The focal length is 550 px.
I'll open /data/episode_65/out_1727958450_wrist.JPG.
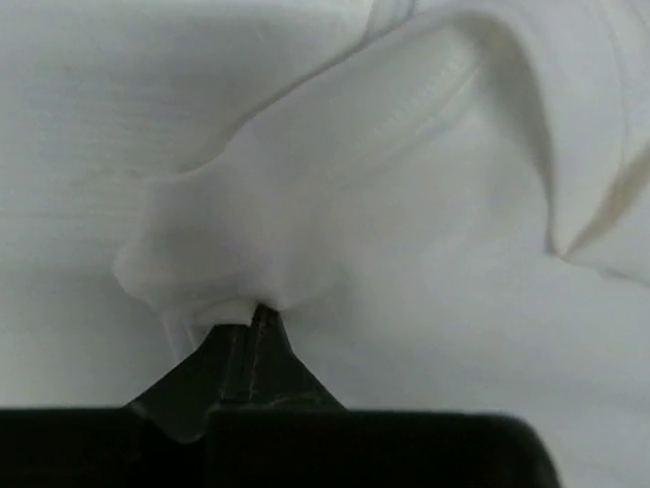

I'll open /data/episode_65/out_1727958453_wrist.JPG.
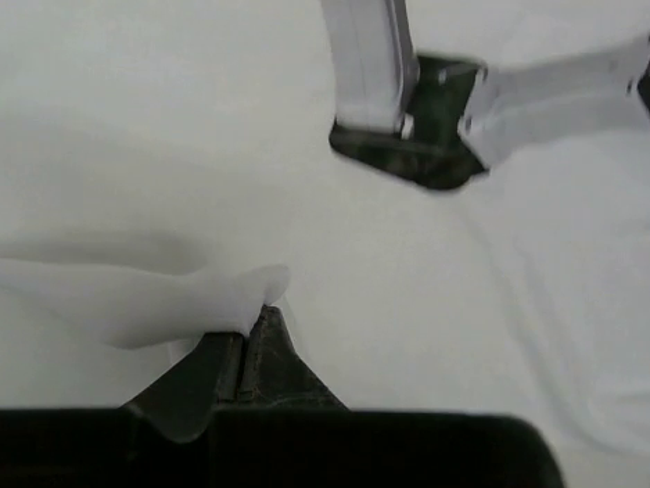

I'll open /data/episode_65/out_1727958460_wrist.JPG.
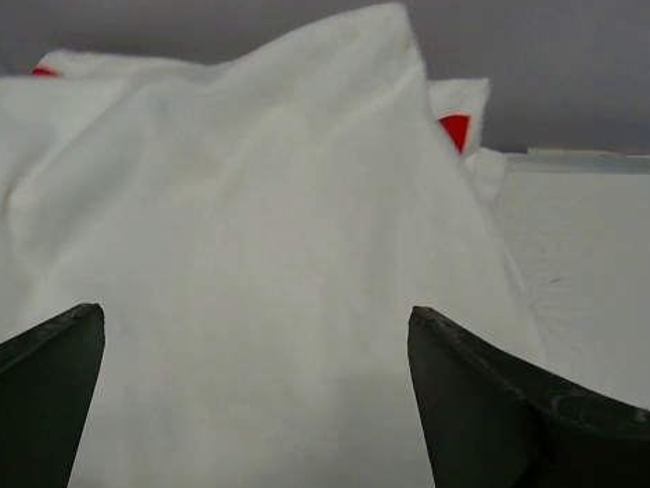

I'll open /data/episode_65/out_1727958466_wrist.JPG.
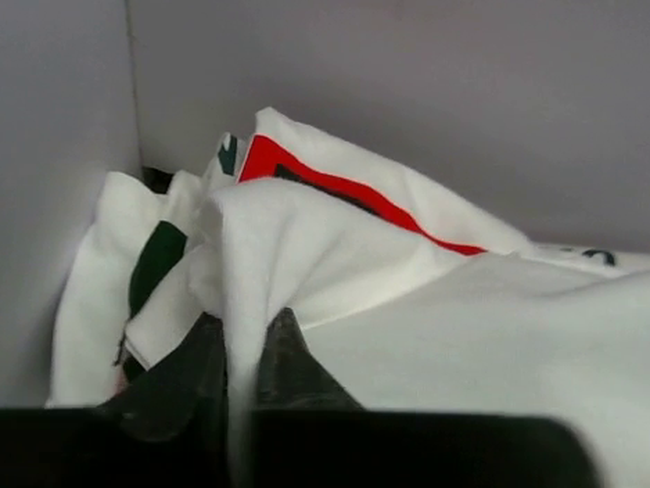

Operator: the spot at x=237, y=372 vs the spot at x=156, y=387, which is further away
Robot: spot at x=237, y=372
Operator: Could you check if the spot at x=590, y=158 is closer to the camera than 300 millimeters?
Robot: Yes.
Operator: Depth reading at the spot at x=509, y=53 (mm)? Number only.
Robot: 197
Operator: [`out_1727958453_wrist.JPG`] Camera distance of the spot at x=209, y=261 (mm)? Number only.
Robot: 259
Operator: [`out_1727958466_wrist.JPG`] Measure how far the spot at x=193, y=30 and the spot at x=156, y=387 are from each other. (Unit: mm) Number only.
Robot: 175
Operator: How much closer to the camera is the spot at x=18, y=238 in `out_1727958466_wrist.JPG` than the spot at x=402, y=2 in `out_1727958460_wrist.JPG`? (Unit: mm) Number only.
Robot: 125
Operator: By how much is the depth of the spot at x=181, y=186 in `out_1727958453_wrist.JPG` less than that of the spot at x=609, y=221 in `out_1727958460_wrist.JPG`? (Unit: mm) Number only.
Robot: 124
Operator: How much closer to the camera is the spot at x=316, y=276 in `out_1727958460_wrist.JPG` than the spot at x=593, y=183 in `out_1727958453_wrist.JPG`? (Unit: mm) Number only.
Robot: 79
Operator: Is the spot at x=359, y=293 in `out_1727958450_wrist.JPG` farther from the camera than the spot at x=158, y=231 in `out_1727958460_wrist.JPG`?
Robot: No.
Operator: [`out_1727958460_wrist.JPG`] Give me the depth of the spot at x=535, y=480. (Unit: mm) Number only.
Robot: 78
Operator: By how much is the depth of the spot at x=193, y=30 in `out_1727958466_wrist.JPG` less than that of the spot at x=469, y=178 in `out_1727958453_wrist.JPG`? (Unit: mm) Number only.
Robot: 60
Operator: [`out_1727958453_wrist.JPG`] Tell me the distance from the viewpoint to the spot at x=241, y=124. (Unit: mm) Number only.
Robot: 244
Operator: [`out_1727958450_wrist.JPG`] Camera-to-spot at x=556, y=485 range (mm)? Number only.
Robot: 34
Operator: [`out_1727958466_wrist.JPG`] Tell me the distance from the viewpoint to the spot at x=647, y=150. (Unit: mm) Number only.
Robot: 218
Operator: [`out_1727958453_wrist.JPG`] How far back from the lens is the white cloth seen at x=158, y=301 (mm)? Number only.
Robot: 213
